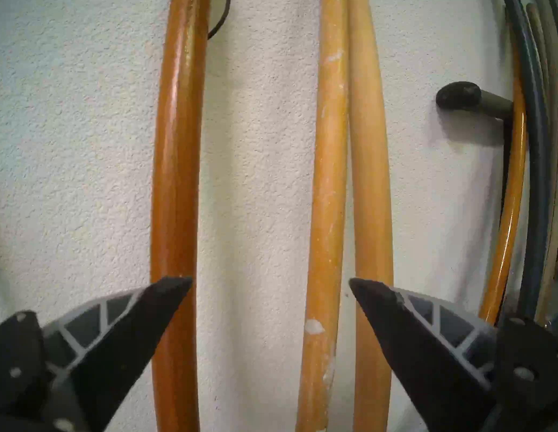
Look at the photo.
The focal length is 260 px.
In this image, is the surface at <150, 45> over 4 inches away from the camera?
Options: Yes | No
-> Yes
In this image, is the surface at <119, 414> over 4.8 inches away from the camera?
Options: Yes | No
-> Yes
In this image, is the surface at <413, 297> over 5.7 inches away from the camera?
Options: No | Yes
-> No
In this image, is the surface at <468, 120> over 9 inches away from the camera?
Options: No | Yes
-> Yes
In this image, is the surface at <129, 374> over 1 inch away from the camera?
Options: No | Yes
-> Yes
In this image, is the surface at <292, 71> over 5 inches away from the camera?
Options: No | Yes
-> Yes
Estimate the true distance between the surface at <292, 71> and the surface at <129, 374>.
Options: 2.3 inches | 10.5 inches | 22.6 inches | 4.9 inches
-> 10.5 inches
